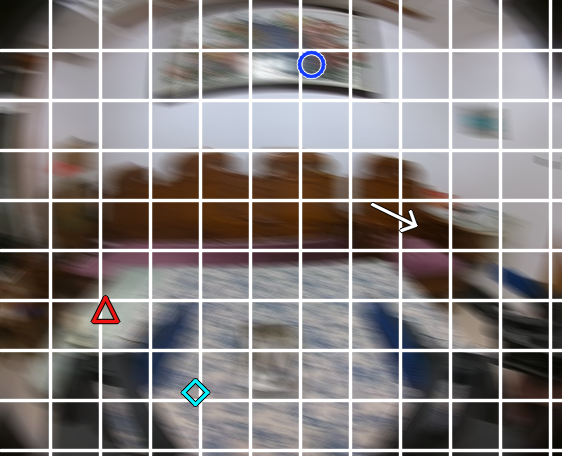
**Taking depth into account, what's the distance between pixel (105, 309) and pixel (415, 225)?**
around 2.080 m

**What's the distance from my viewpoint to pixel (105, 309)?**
around 0.583 m

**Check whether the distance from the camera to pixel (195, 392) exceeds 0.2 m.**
yep

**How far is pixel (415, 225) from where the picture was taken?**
around 1.571 m

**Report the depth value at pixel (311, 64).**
around 1.254 m

